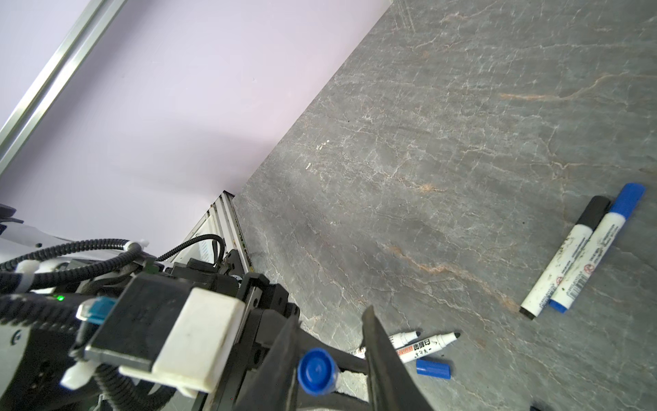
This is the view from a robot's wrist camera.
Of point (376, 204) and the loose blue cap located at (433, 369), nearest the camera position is the loose blue cap located at (433, 369).
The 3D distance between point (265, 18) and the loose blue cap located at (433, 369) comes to 671 mm.
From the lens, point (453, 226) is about 309 mm away.
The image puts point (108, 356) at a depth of 83 mm.
